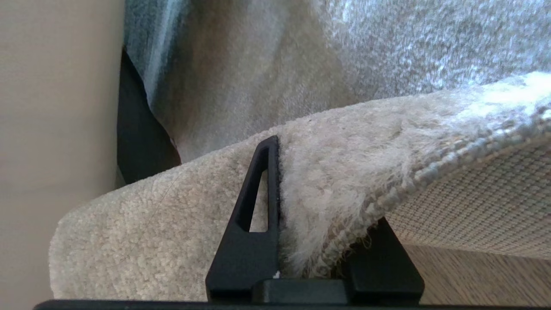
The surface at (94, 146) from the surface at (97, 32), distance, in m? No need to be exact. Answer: 0.12
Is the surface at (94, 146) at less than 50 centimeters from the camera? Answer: yes
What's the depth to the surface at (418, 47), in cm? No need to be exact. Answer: 20
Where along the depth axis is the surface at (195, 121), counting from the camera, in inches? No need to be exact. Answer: 20
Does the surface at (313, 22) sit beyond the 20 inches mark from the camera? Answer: no
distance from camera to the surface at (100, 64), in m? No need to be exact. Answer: 0.24
